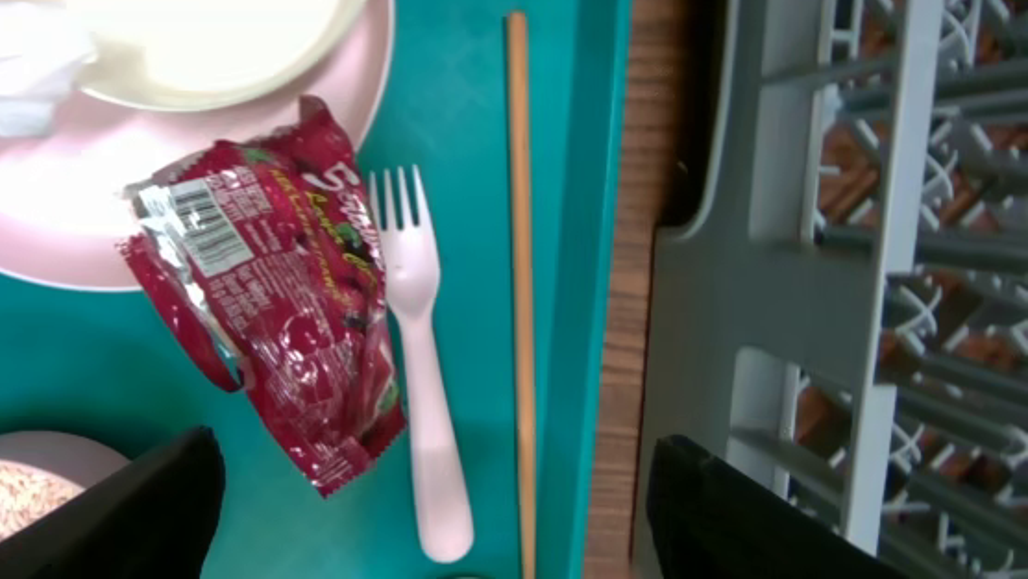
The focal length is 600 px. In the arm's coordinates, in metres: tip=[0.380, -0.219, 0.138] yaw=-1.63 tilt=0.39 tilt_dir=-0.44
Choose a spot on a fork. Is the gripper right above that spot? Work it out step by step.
Fork: at (409, 243)
Spot straight below the gripper: (389, 326)
Error right in the image ≈ 0.010 m
Error up in the image ≈ 0.024 m
Image right, in the arm's axes = (cos(yaw), sin(yaw)) = (cos(-1.63), sin(-1.63)) = (-0.059, -0.998)
Image up, in the arm's axes = (-sin(yaw), cos(yaw)) = (0.998, -0.059)
Move = error right · image right + error up · image up = 0.010 · (-0.059, -0.998) + 0.024 · (0.998, -0.059) = (0.023, -0.011) m
New position = tip + move = (0.380, -0.219) + (0.023, -0.011) = (0.403, -0.230) m
Length of the move = √(0.023² + (-0.011)²) = 0.025 m
Lined up (within 0.02 m)? 0.025 ≥ 0.02, so no
